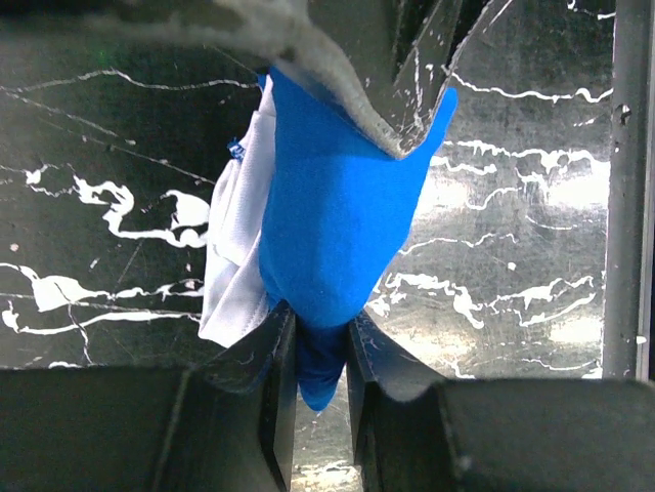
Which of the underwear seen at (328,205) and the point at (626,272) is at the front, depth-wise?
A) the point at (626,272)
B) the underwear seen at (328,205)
B
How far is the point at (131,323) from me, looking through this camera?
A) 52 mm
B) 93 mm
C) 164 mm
C
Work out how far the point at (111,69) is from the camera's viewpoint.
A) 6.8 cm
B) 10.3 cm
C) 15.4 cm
C
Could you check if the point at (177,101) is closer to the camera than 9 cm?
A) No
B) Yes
A
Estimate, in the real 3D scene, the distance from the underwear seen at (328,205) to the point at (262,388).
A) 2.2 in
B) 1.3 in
A
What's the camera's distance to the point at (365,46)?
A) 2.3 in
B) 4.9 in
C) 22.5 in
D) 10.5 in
A
